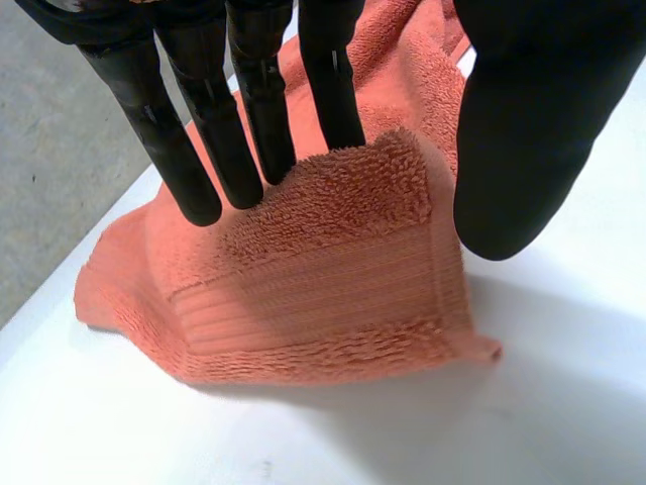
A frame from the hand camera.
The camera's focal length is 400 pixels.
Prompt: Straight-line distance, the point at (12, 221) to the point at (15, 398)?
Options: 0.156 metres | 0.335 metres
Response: 0.335 metres

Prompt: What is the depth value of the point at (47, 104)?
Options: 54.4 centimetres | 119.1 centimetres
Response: 54.4 centimetres

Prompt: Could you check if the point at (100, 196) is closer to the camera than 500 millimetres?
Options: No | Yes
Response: No

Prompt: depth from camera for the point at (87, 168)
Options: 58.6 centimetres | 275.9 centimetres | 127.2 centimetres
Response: 58.6 centimetres

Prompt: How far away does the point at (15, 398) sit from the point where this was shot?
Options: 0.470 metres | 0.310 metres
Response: 0.310 metres

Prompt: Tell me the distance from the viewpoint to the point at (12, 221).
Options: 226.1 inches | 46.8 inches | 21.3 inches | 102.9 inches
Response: 21.3 inches

